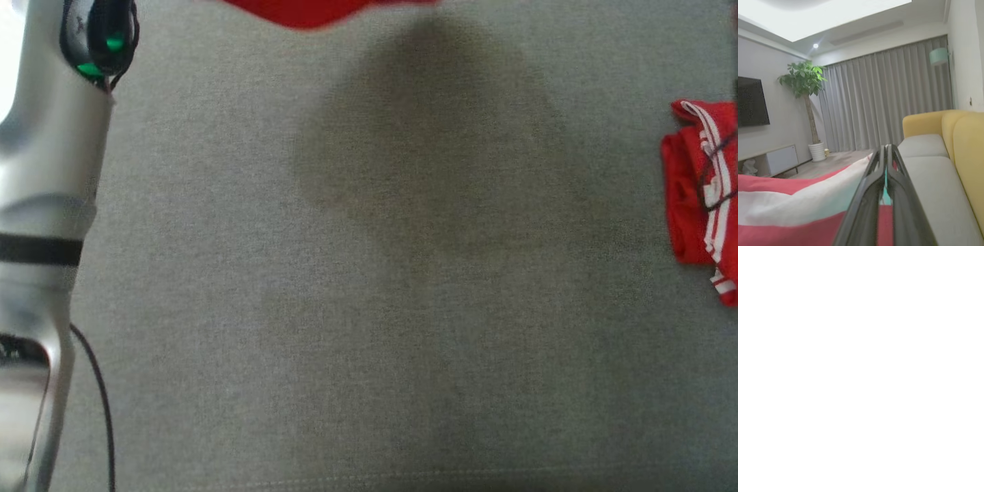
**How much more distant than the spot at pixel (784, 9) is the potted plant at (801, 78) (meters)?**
0.79 m

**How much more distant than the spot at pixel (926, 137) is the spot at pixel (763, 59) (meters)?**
0.93 m

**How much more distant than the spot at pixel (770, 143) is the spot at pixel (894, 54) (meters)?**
0.69 m

